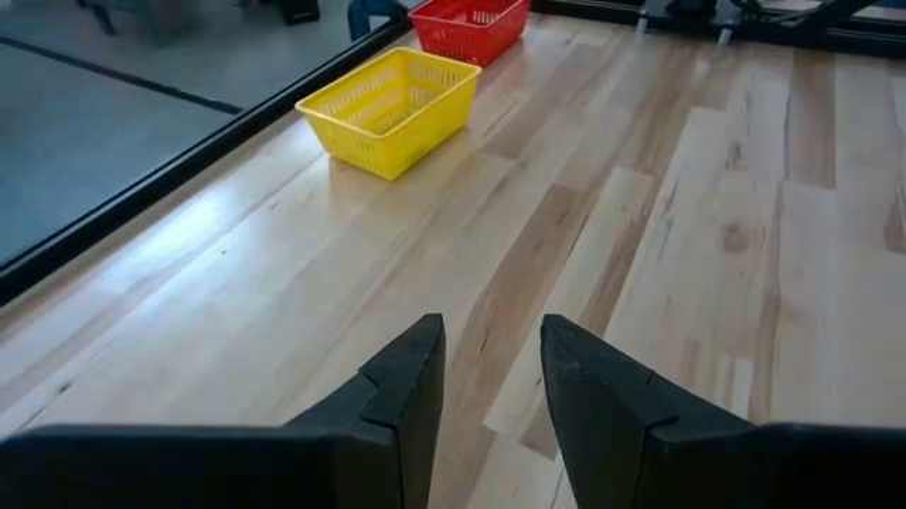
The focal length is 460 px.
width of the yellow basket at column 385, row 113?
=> It's about 160 millimetres across.
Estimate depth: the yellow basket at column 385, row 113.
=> Approximately 503 millimetres.
